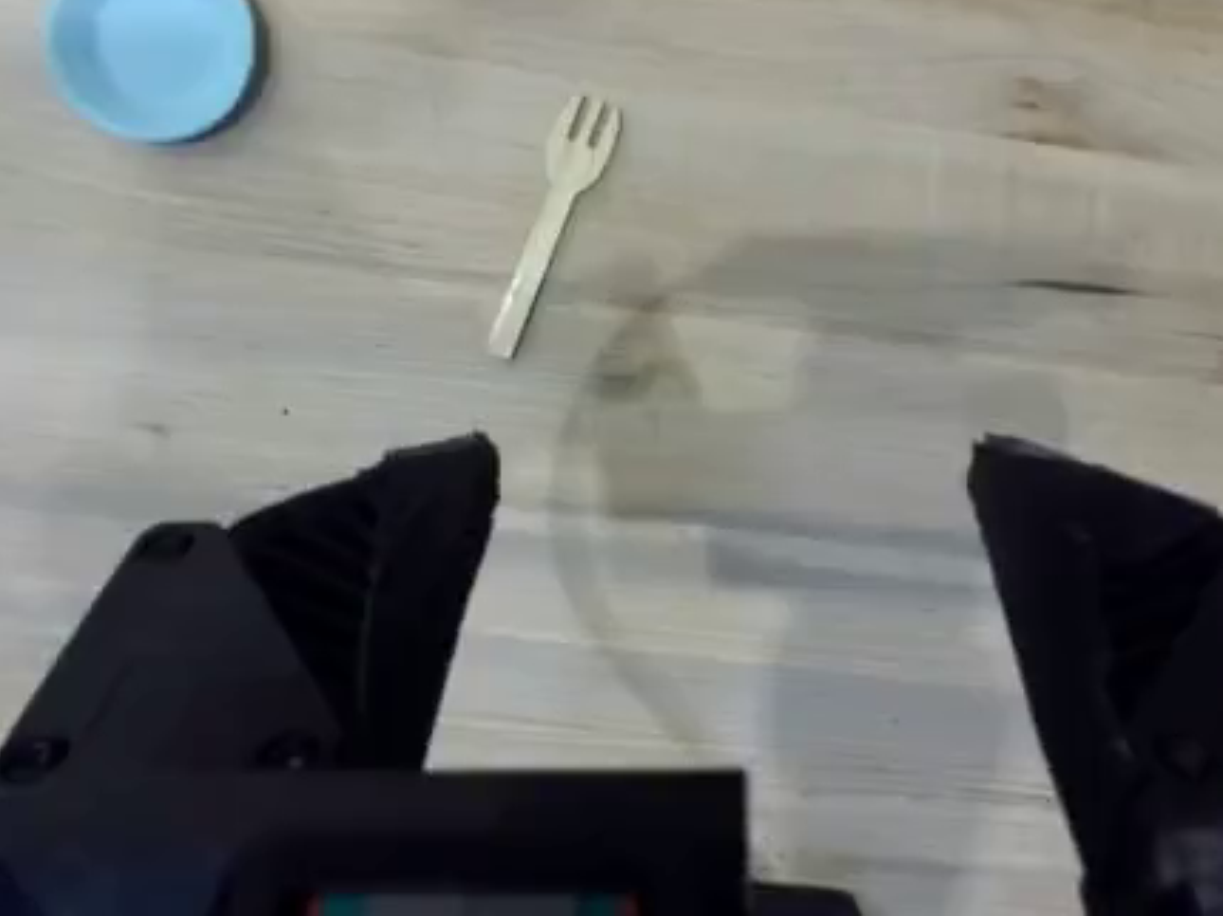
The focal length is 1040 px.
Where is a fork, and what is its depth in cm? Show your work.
Location: (553, 229)
Endpoints: (492, 354), (602, 97)
Size in pixels = √((602 - 492)² + (354 - 97)²) = 280 px
True size ≈ 11.5 cm
Distance from the camera = focal length × true size / size in pixels = 1040 × 11.5 / 280 = 42.7 cm
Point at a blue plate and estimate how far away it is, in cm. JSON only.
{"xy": [152, 41], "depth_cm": 41.2}
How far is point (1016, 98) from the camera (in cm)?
43.8
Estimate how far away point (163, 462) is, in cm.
42.9
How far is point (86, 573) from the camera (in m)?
0.431
